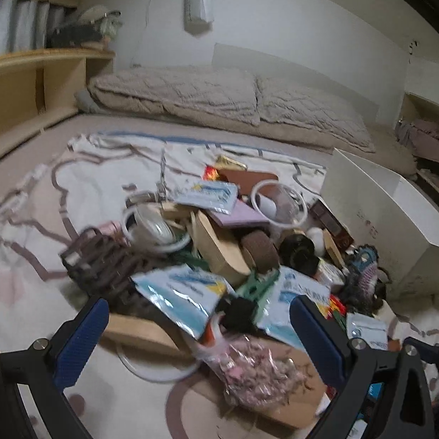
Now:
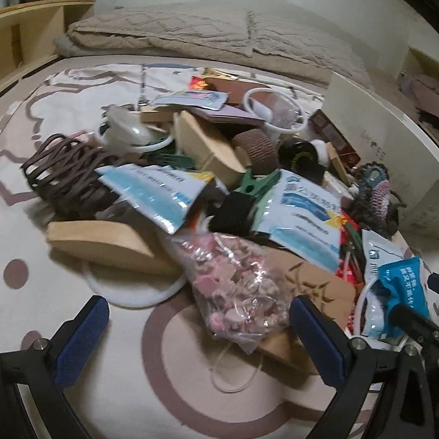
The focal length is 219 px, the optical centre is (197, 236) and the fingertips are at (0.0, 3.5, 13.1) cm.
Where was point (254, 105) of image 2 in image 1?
[261, 201]
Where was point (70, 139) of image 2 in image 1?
[103, 234]
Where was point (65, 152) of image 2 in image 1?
[99, 249]
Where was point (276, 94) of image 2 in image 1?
[280, 187]
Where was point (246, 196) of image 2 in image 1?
[249, 301]
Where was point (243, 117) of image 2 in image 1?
[251, 221]
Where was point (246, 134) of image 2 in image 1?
[252, 236]
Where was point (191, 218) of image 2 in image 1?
[208, 323]
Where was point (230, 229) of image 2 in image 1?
[237, 325]
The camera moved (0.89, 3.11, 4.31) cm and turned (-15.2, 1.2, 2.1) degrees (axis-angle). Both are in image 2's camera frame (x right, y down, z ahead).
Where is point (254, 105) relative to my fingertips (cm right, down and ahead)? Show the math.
Same point in image 1: (261, 201)
Lens distortion: too large to triangulate
Depth by eye: about 21.0 cm
Right of the camera: about 6.5 cm
Down from the camera: about -14.9 cm
Offset = (right, down, depth) - fingertips = (6.5, -14.9, 21.0) - (0.0, 3.5, 13.1) = (6.5, -18.4, 7.9) cm
If I closed now, would that point be between the fingertips? no
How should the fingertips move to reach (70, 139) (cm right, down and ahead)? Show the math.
Same point in image 1: (103, 234)
Lens distortion: too large to triangulate
Depth by eye: about 14.7 cm
Right of the camera: about -10.6 cm
Down from the camera: about -8.1 cm
Offset = (right, down, depth) - fingertips = (-10.6, -8.1, 14.7) - (0.0, 3.5, 13.1) = (-10.6, -11.6, 1.6) cm
If I closed now, would that point be between the fingertips? no
